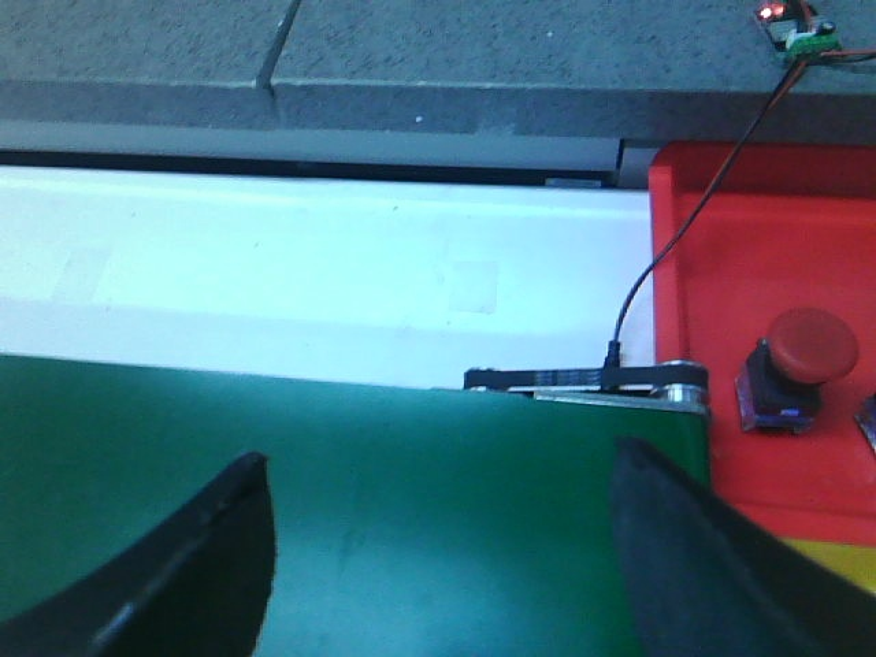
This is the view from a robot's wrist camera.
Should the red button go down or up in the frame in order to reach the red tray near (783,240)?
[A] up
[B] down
A
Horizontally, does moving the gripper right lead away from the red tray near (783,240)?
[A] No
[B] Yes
A
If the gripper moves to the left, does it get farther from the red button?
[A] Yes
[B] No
A
